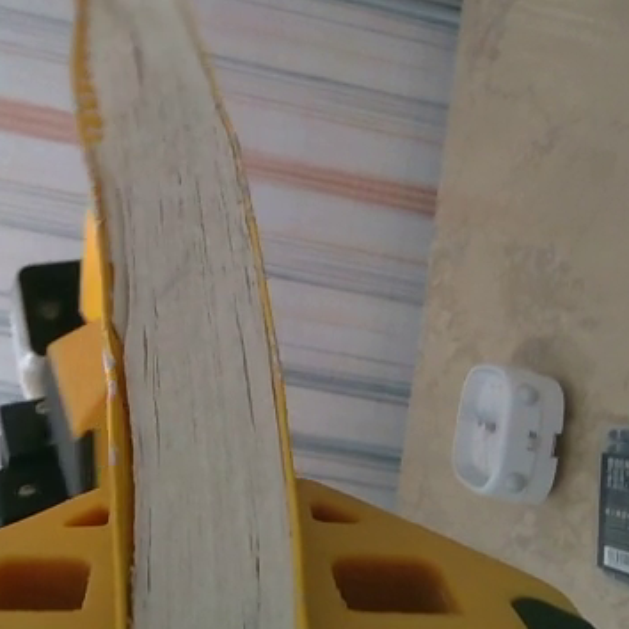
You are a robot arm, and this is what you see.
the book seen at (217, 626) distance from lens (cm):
5.7
